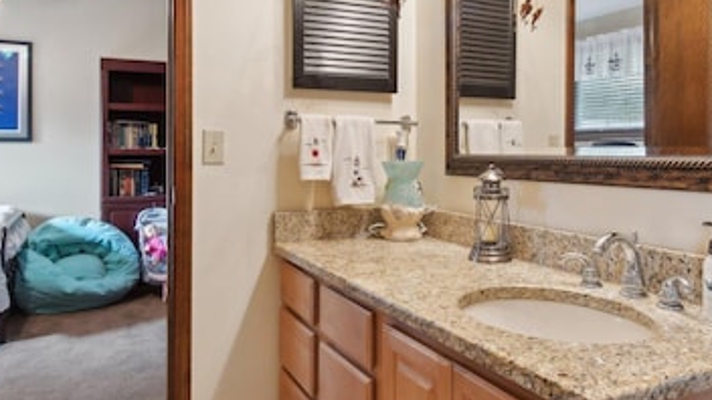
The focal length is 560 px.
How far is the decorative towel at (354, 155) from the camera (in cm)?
200.7
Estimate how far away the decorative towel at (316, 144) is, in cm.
196.4
